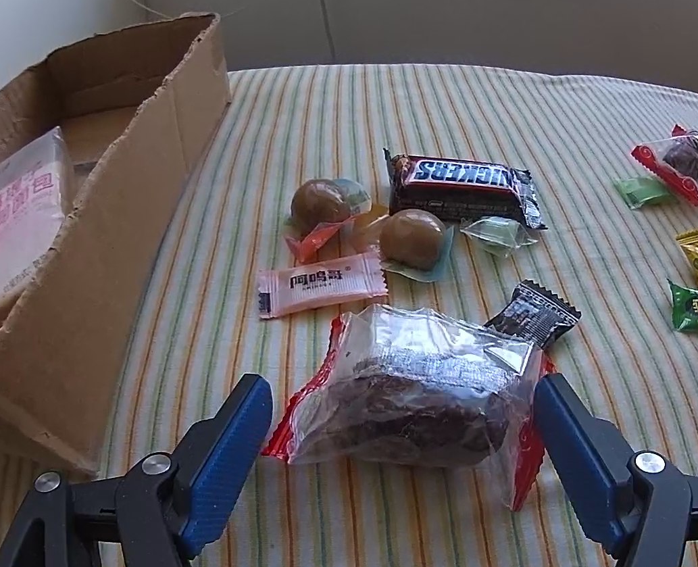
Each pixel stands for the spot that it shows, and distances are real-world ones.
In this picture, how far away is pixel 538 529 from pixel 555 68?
73.6 centimetres

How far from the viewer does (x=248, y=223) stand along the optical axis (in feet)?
0.605

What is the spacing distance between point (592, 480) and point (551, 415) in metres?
0.027

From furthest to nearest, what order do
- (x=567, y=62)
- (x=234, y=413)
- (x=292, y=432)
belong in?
(x=567, y=62) > (x=292, y=432) > (x=234, y=413)

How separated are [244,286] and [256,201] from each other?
5.0cm

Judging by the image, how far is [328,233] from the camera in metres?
0.162

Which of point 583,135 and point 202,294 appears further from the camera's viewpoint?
point 583,135

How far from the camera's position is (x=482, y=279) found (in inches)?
6.41

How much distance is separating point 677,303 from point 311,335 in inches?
6.31

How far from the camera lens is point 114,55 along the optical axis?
0.233 m

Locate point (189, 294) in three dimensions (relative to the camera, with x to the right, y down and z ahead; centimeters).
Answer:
(-6.5, 0.5, 16.0)

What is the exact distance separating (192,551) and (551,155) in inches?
9.81

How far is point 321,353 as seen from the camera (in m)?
0.142

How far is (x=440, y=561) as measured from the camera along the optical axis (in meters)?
0.097

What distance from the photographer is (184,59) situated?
164mm

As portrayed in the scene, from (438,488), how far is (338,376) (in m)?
0.046

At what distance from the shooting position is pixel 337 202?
6.69 inches

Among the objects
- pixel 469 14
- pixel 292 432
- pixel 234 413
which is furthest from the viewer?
pixel 469 14

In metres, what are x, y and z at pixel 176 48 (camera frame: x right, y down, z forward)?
(-0.122, -0.154, 0.232)

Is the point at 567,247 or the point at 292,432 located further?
the point at 567,247

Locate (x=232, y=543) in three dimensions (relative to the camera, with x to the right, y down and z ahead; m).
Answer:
(-0.036, 0.076, 0.101)

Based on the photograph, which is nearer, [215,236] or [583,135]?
[215,236]

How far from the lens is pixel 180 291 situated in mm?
161
